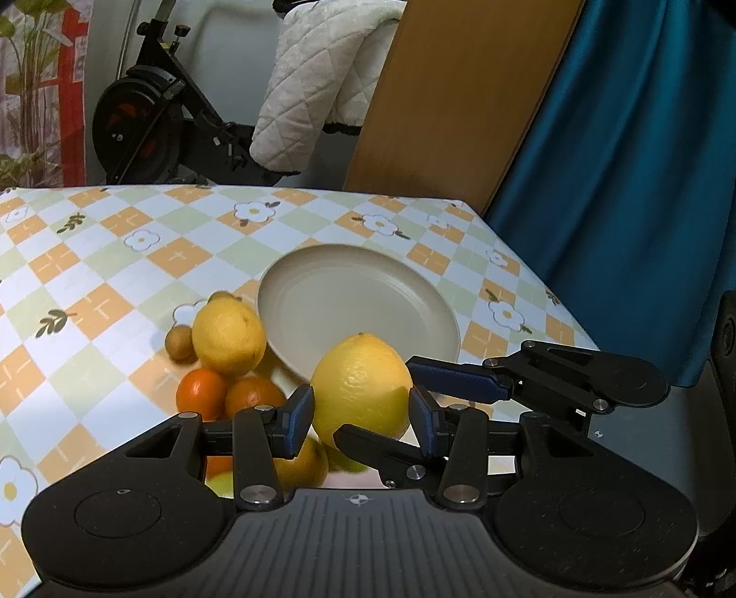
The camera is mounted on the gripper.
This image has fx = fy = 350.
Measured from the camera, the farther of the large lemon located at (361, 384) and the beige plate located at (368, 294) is the beige plate.
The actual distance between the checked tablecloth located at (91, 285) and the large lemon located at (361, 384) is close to 297 millimetres.
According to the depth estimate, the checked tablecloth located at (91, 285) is 263 millimetres from the camera.
